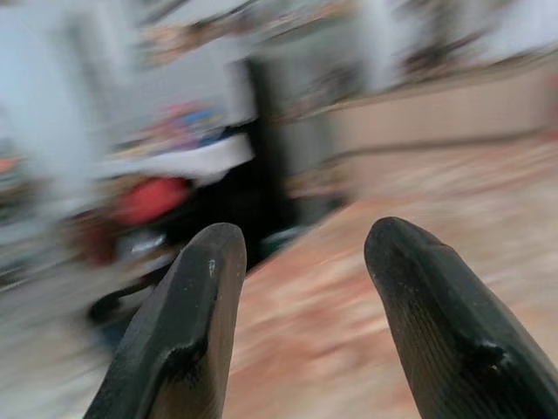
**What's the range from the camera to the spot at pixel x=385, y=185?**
That's 790 mm.

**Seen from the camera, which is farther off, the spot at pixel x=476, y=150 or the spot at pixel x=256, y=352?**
I think the spot at pixel x=476, y=150.

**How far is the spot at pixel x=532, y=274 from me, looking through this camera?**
About 351 mm.

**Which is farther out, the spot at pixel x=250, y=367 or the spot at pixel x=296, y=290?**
The farther one is the spot at pixel x=296, y=290.

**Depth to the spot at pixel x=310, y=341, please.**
323 mm, roughly.

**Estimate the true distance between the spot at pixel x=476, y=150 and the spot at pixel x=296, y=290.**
~818 mm

